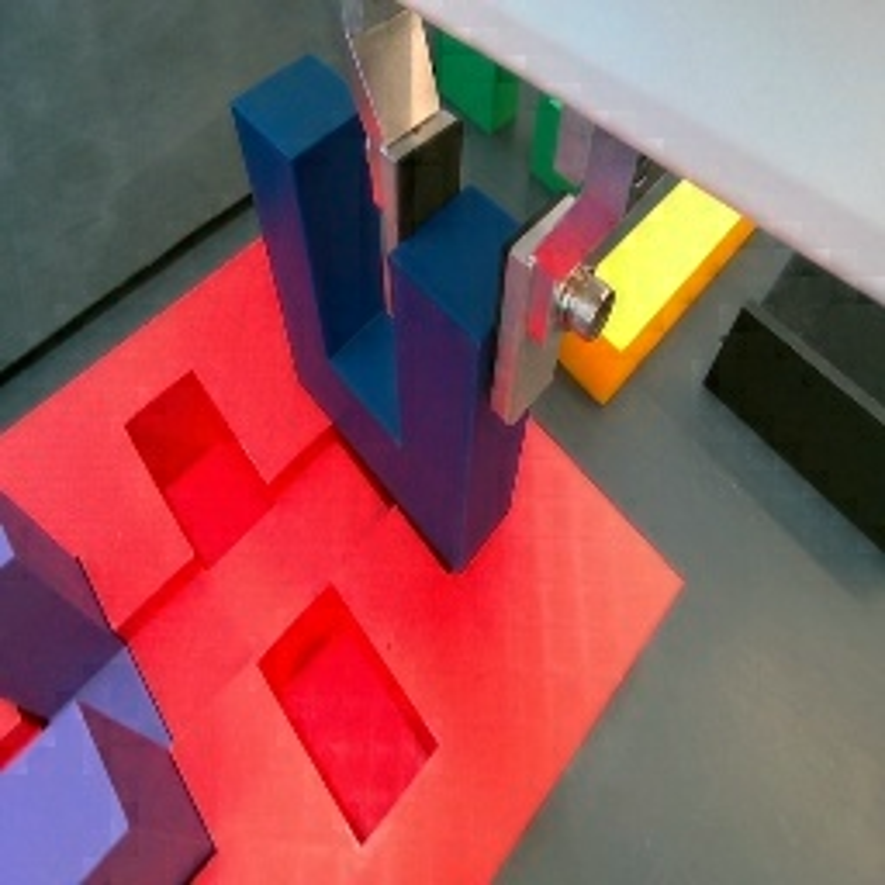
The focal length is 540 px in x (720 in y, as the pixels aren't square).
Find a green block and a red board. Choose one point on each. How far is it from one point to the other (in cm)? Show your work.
Green block: at (482, 91), depth ~ 38.7 cm
Red board: at (340, 706), depth ~ 22.9 cm
Difference across the image ~ 28.5 cm
Depth difference = 38.7 - 22.9 = 15.8 cm
Distance = sqrt(difference across the image**2 + depth difference**2) = sqrt(28.5**2 + 15.8**2) = 32.6 cm
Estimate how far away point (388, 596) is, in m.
0.203
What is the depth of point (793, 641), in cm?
25.0
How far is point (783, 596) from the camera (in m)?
0.259
